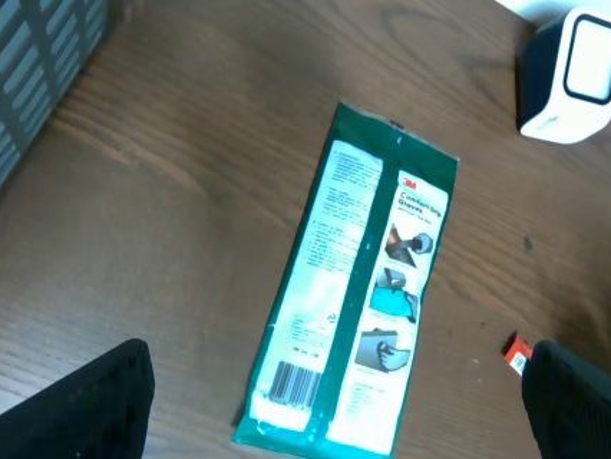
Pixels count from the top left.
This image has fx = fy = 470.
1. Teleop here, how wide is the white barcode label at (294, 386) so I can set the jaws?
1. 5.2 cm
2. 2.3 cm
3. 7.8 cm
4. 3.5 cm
4.
